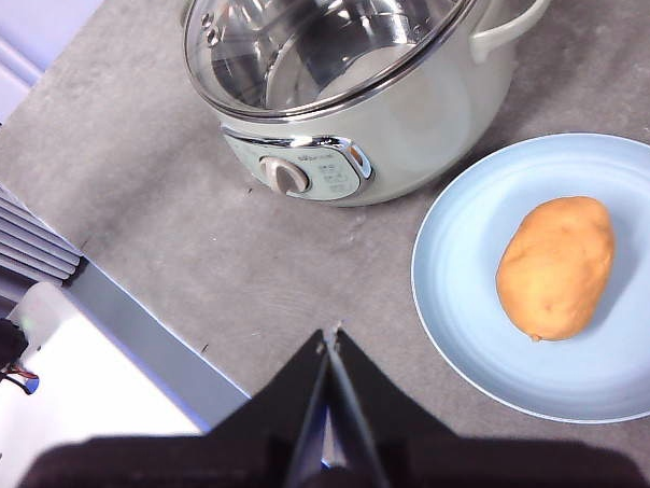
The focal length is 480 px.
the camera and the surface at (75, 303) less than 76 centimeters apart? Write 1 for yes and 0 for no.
1
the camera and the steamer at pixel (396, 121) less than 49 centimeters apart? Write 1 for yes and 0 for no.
1
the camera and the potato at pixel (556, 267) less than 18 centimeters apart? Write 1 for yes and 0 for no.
0
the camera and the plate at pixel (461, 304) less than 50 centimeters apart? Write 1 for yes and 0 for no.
1
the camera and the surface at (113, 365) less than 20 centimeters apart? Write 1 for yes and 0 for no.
0
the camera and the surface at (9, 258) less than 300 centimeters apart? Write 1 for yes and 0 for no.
1
